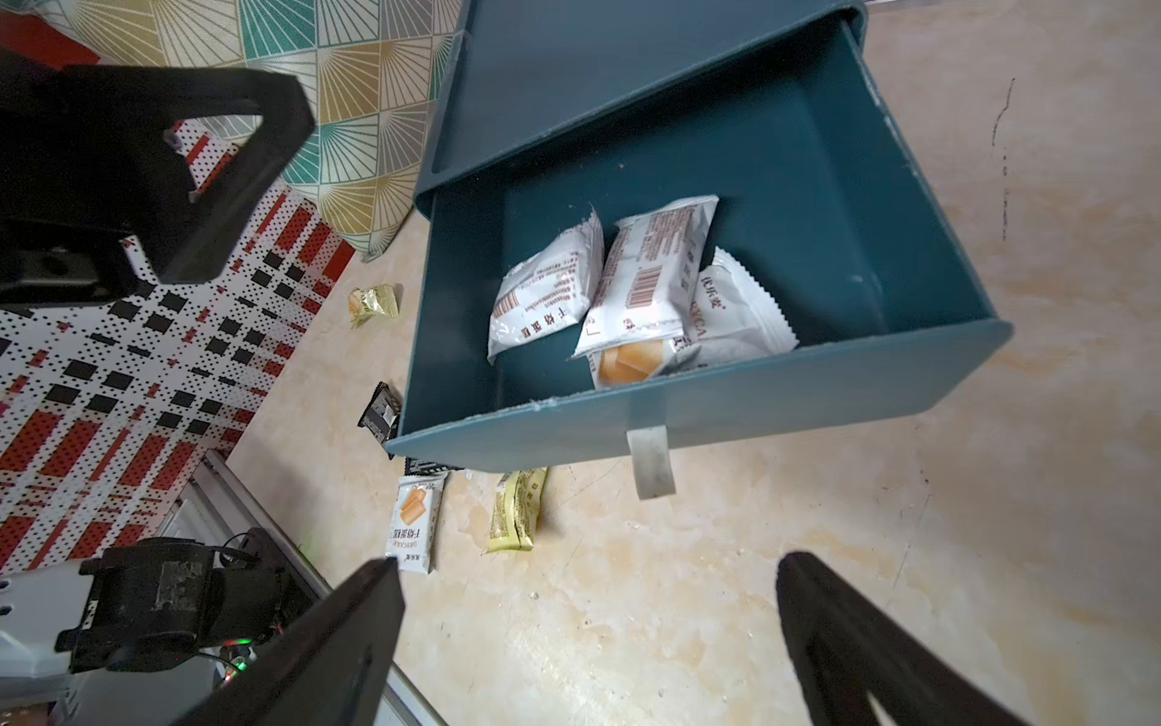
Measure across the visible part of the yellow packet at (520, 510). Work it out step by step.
Physical size ≈ 3.7 cm
Edges: (494, 505), (538, 514)
Size in the image = √((538 − 494)² + (514 − 505)²) = 45 px
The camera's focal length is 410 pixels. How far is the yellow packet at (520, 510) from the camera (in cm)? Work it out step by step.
Distance from the camera = focal length × physical size ÷ size in the image = 410 × 3.7 ÷ 45 = 33.7 cm
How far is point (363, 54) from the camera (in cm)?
49.5
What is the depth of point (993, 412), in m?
0.250
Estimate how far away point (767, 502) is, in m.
0.283
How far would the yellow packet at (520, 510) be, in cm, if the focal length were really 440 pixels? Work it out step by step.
Distance from the camera = focal length × physical size ÷ size in the image = 440 × 3.7 ÷ 45 = 36.2 cm
